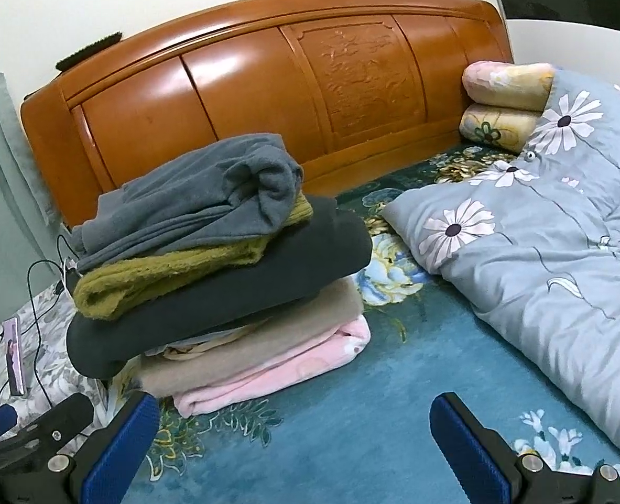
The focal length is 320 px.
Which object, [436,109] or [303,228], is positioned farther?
[436,109]

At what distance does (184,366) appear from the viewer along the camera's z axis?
0.370 m

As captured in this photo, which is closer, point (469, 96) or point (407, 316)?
point (407, 316)

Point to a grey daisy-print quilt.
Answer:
[582, 256]

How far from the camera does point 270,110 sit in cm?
75.2

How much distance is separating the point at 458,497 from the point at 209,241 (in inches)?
14.00

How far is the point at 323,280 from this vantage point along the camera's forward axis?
322 mm

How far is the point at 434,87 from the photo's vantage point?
3.041 feet

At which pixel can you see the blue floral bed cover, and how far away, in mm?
[346,492], 258 mm

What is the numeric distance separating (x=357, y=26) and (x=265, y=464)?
1.047 metres

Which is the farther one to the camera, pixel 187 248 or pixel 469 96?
pixel 469 96

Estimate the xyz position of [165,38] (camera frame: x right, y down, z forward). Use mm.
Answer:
(-330, -534, 590)

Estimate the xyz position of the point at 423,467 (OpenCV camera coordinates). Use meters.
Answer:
(0.123, 0.218, 0.261)

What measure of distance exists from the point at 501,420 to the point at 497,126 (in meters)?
0.961

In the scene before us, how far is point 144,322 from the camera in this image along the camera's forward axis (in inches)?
12.27

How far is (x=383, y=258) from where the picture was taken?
23.75 inches

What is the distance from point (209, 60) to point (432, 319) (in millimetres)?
738

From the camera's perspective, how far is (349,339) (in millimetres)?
419

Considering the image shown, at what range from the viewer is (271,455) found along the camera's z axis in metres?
0.313
